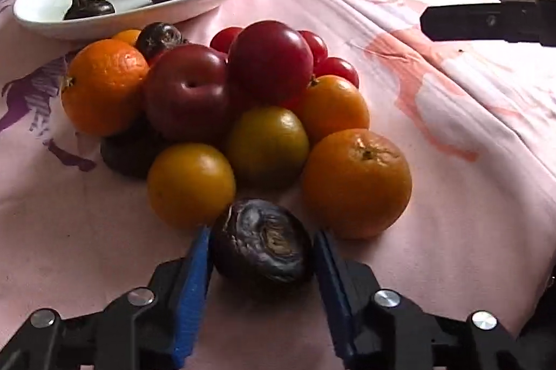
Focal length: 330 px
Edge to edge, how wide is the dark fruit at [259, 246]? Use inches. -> 1.5
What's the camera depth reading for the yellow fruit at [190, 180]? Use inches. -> 4.8
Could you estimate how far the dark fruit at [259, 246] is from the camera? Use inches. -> 4.2
